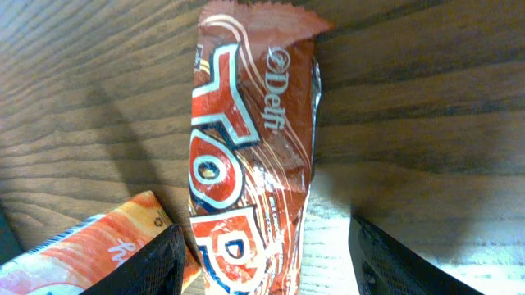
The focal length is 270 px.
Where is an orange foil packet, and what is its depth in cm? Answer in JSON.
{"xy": [256, 95], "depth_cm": 7.9}
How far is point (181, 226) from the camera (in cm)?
14.1
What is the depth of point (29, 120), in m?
0.19
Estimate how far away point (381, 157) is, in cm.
8.5
